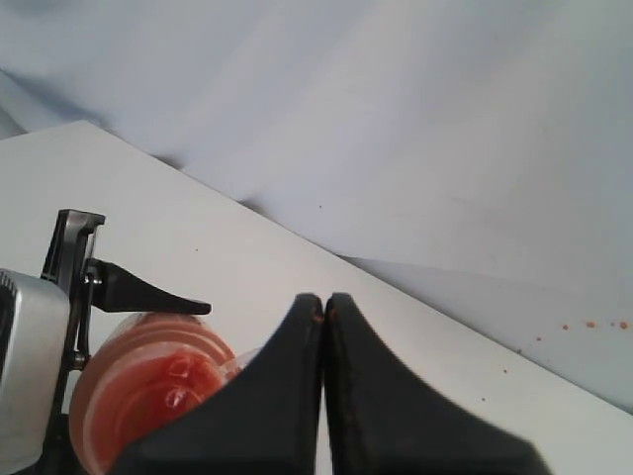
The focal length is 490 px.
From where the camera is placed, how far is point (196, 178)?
814mm

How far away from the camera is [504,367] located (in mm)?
538

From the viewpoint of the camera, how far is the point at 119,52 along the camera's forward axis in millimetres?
782

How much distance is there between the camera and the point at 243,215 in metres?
0.743

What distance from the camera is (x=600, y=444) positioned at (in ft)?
1.533

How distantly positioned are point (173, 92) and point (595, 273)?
604 mm

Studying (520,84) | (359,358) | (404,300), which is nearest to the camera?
(359,358)

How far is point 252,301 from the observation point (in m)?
0.587

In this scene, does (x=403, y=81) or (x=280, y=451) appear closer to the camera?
(x=280, y=451)

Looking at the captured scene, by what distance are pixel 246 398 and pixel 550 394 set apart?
53.5cm

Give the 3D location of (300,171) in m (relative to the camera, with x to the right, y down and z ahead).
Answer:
(-0.020, -0.061, 0.644)

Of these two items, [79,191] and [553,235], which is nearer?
[553,235]

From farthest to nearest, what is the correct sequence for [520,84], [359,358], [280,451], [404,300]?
[404,300]
[520,84]
[359,358]
[280,451]

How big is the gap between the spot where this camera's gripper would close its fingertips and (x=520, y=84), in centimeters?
37.8

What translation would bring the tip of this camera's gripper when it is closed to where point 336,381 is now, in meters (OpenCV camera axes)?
(0.002, -0.005, -0.033)

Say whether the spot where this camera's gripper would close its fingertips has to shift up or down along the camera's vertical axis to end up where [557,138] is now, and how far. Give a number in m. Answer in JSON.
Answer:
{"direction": "up", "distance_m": 0.102}

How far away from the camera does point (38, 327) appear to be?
191 millimetres

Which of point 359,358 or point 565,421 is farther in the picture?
point 565,421

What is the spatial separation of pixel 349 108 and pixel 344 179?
9.4 cm

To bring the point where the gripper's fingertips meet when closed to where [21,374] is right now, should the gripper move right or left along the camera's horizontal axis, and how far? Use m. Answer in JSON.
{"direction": "left", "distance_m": 0.111}

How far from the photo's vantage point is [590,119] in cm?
39.9

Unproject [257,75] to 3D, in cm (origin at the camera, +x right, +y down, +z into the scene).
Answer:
(-7.2, -17.7, 61.0)

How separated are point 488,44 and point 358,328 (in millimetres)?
394

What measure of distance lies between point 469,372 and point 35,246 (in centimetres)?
55.4

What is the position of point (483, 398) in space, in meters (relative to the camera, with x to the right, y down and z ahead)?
(0.171, 0.184, 0.501)

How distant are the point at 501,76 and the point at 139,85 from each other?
58.1 centimetres

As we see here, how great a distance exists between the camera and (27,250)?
63.0cm
